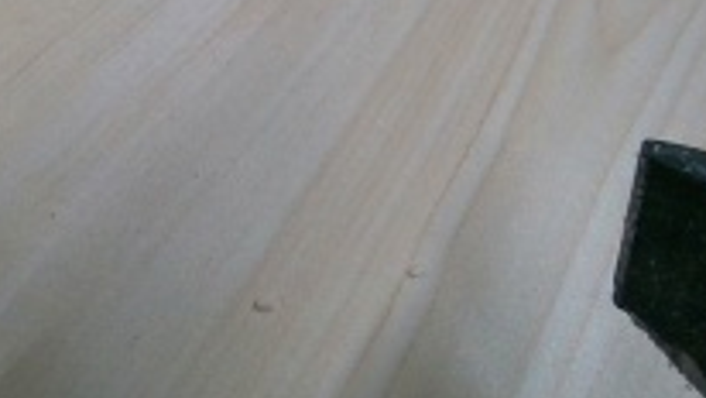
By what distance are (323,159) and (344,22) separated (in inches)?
1.31

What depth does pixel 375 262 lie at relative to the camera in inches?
5.14

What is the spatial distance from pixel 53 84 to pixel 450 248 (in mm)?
79

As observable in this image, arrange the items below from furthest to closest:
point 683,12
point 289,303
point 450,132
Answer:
point 683,12 → point 450,132 → point 289,303

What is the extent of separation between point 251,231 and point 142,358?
2.8 centimetres

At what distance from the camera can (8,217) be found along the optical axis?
120mm

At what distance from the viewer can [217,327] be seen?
12.0 centimetres

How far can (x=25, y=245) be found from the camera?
11.8 cm

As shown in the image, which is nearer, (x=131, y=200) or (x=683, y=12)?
(x=131, y=200)

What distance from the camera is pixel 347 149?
140mm

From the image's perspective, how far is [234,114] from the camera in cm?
13.8

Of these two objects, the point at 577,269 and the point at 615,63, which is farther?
the point at 615,63

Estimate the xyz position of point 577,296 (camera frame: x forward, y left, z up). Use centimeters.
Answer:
(13.6, -3.7, -1.6)

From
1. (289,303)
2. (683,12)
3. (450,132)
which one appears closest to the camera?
(289,303)

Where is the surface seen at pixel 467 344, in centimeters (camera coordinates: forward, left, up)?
(12.8, -1.8, -2.3)

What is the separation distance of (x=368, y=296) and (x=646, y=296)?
0.045 metres

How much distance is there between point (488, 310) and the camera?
0.430 feet

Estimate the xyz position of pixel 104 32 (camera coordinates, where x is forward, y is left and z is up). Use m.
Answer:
(0.140, 0.049, 0.033)

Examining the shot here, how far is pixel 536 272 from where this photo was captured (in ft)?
0.447

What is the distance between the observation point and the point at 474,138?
0.147m

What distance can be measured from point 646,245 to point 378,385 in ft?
0.154

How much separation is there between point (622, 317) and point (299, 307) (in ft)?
0.178

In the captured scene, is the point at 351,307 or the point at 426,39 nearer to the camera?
the point at 351,307
